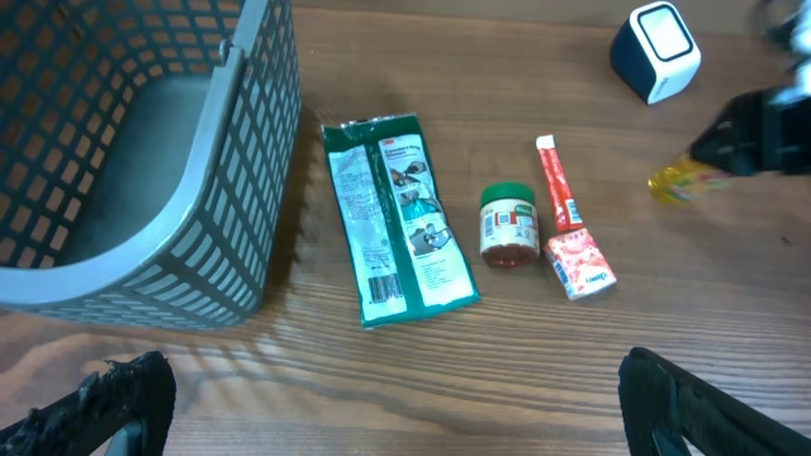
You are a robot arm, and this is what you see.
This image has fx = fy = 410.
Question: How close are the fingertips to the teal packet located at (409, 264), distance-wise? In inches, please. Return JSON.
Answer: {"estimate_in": 15.5}

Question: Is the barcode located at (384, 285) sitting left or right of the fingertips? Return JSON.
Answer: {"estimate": "left"}

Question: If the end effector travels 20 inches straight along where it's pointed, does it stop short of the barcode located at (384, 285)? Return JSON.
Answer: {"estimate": false}

